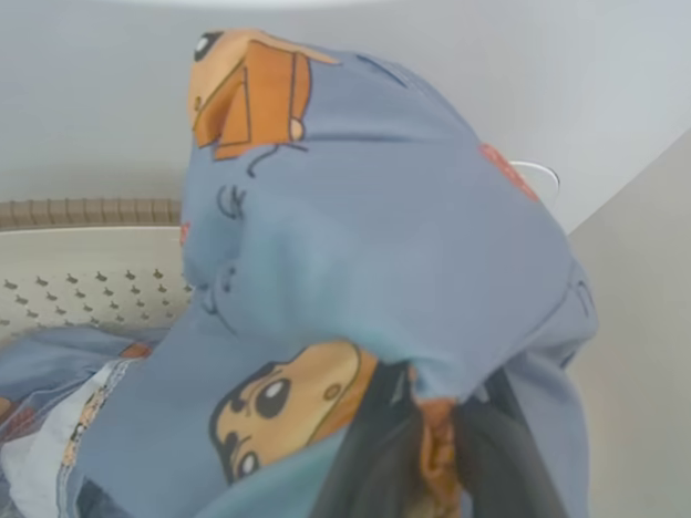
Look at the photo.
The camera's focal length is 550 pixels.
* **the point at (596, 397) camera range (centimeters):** 40.5
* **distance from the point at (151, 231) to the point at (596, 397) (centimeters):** 33.8
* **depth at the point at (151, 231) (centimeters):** 28.5
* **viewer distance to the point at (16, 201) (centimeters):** 29.2
